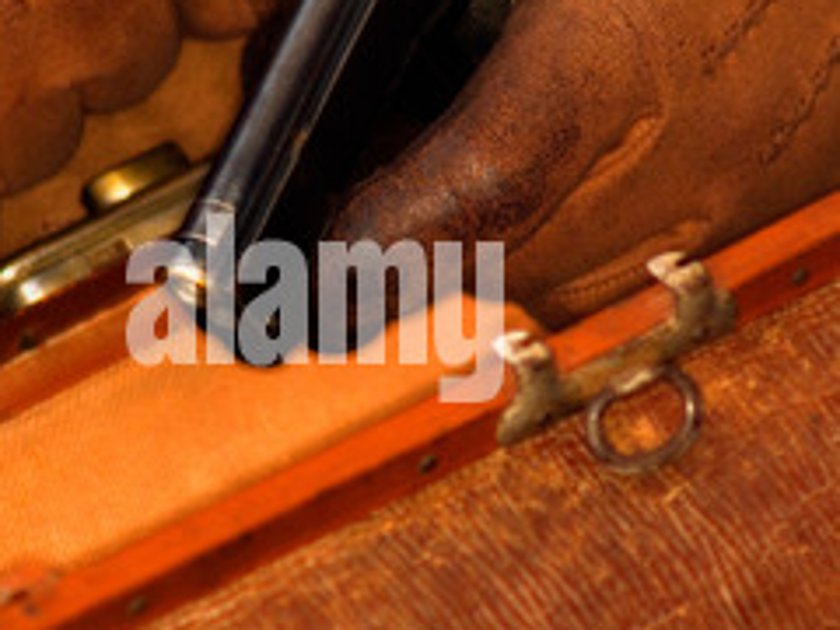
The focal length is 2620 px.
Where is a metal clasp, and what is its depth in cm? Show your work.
Position in the image: (621, 372)
Endpoints: (502, 442), (733, 306)
Size in the image = √((733 - 502)² + (442 - 306)²) = 268 px
Physical size ≈ 5.4 cm
Depth = focal length · physical size / size in the image = 2620 · 5.4 / 268 = 52.8 cm
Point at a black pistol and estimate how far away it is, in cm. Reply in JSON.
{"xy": [372, 26], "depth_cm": 59.1}
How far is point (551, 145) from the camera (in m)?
0.570
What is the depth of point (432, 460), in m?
0.518
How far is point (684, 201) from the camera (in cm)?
59.7
